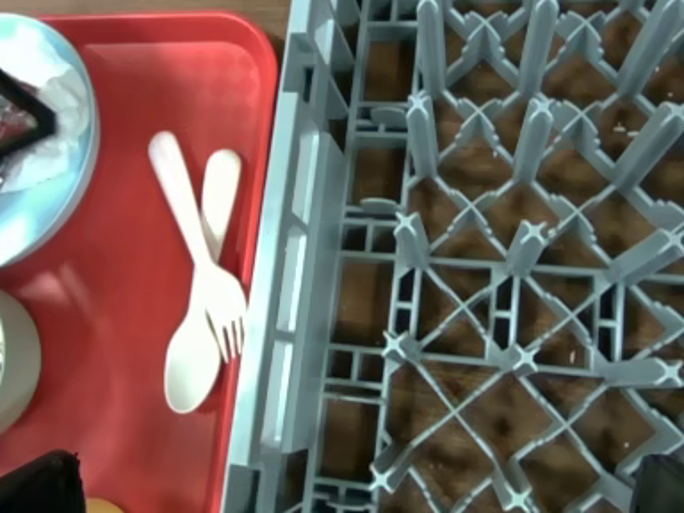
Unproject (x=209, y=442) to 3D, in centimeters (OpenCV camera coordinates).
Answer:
(-7.6, 10.7, 33.2)

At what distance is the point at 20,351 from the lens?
337mm

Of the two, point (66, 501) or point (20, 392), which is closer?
point (66, 501)

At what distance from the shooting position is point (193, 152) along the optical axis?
14.72 inches

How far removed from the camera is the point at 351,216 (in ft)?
1.091

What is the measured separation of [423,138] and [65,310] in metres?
0.250

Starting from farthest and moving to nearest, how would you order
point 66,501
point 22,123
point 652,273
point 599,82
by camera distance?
point 22,123
point 599,82
point 652,273
point 66,501

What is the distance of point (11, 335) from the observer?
0.333 metres

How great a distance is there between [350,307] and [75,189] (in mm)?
190

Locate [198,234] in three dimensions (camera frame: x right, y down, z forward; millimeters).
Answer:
(-84, -13, 343)

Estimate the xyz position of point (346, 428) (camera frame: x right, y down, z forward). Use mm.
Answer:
(3, 94, 314)

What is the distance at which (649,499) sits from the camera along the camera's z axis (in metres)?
0.088

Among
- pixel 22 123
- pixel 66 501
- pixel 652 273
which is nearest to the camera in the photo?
pixel 66 501

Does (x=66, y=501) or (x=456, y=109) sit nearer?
(x=66, y=501)

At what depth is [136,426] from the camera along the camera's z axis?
344 mm

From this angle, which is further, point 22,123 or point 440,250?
point 22,123

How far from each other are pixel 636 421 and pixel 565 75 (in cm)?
19.2

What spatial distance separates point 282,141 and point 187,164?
139 millimetres

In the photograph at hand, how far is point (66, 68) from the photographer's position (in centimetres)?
38.5

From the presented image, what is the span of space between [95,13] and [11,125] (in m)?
0.119

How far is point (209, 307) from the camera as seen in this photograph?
336 millimetres

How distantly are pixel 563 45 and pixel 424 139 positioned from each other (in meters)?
0.104

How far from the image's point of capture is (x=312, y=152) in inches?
11.25
